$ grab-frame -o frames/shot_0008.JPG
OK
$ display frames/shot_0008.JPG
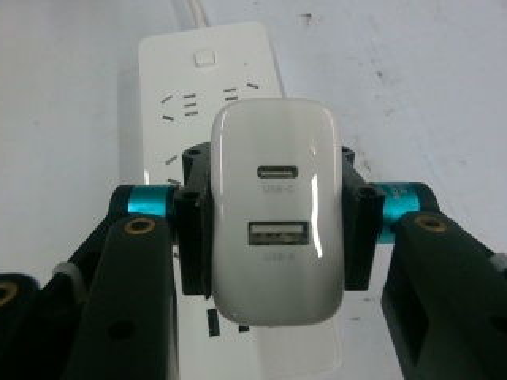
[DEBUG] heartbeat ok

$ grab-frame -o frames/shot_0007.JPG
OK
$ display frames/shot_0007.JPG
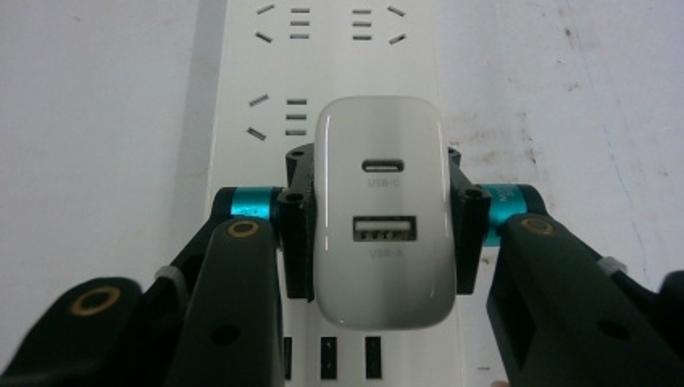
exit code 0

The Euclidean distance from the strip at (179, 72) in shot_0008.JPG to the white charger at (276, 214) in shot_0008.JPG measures 15.5 centimetres.
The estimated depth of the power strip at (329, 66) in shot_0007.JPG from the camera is 13.6 centimetres.
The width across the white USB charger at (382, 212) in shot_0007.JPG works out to 3.3 centimetres.
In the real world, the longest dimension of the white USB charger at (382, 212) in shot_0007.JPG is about 6.1 centimetres.
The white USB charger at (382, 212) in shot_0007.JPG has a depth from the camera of 8.8 centimetres.
